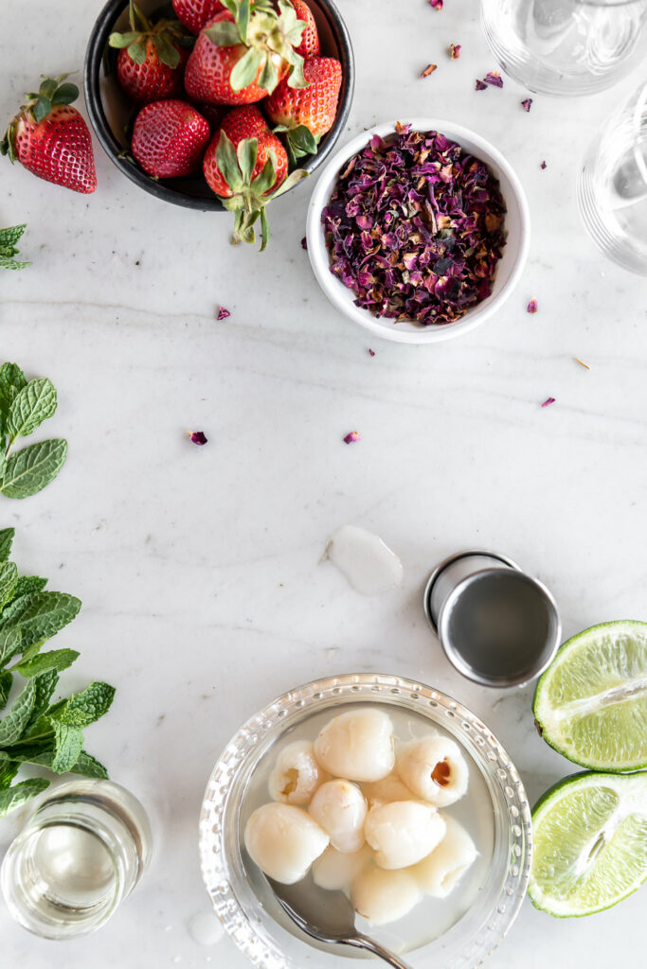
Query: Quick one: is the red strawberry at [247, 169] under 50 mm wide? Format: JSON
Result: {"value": true}
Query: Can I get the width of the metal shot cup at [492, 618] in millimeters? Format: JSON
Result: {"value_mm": 45}
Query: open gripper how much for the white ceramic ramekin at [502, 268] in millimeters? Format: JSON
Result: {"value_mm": 83}
